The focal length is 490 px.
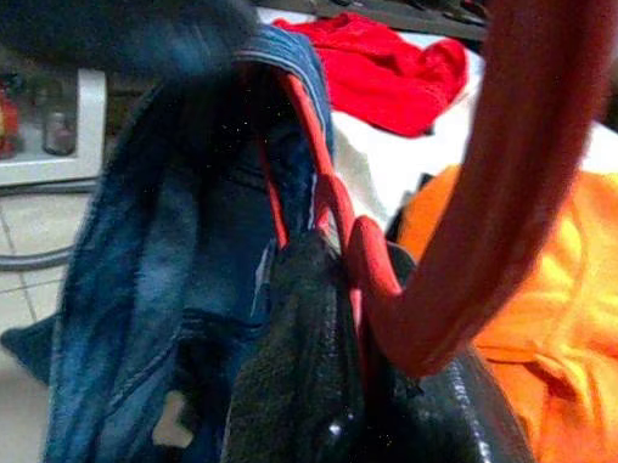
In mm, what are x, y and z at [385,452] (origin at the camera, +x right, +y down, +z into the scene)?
(9, 28, 62)

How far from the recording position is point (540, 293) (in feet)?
0.91

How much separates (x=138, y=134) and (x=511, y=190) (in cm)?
15.7

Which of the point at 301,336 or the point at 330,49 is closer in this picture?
the point at 301,336

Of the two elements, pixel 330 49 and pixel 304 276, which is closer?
pixel 304 276

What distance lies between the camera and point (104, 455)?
241 millimetres

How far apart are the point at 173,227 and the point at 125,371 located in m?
0.08

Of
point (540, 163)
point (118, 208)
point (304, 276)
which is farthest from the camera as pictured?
point (118, 208)

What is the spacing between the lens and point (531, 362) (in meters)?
0.26

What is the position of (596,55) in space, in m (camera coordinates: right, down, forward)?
(0.026, -0.016, 0.044)

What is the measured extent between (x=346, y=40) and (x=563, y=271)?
0.42m

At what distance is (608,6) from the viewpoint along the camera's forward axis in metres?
0.04

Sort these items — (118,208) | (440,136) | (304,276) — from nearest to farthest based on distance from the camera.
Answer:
(304,276), (118,208), (440,136)

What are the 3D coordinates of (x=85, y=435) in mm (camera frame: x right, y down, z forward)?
(-104, 95, 229)

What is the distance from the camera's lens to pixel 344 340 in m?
0.06

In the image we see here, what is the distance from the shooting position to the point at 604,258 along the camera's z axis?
289 millimetres

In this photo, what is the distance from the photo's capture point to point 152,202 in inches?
7.88

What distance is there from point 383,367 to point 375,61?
1.892 feet

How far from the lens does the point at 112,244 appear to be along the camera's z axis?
19.9 centimetres

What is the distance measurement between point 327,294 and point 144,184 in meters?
0.14

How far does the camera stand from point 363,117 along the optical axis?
51.6 centimetres

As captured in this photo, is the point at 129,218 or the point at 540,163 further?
the point at 129,218

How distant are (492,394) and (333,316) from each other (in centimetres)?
2.2
